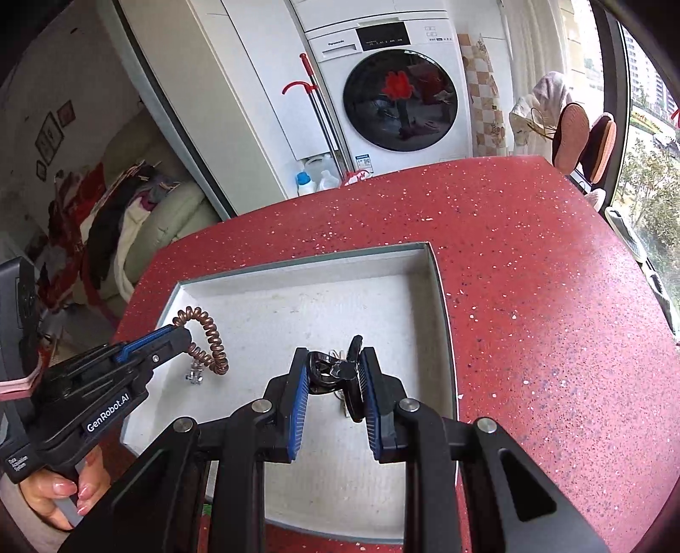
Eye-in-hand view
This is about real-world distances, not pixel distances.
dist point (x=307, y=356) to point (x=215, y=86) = 96cm.
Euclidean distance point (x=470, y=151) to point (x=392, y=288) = 117cm.
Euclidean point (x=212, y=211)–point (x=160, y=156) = 47cm.
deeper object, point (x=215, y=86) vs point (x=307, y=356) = Point (x=215, y=86).
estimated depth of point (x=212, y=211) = 112cm.
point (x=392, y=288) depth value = 22cm.
